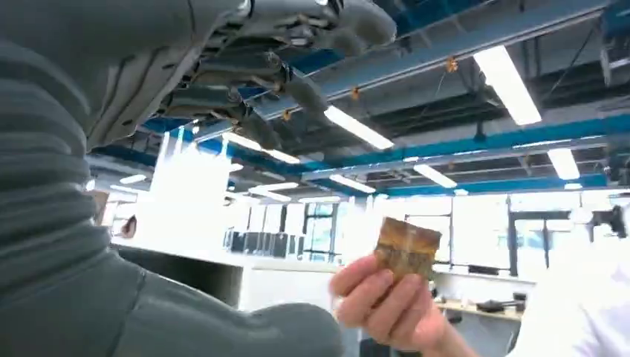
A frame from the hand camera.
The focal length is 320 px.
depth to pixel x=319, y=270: 0.544 m.
